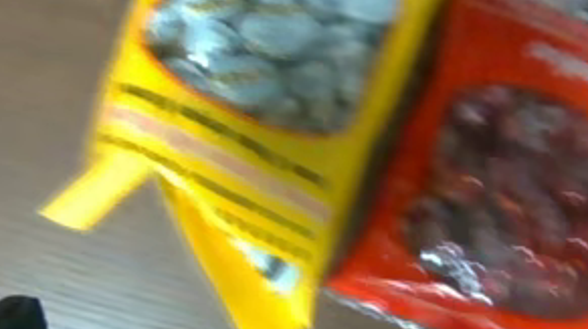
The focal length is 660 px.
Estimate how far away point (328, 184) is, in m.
0.215
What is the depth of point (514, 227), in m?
0.228
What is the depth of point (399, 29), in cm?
23.7
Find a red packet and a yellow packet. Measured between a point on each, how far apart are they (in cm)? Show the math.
Red packet: at (532, 172), depth ~ 23.1 cm
Yellow packet: at (279, 17), depth ~ 22.6 cm
Offset across the image ~ 10.4 cm
Depth offset = 23.1 - 22.6 = 0.5 cm
Total distance = sqrt(offset across the image**2 + depth offset**2) = sqrt(10.4**2 + 0.5**2) = 10.4 cm
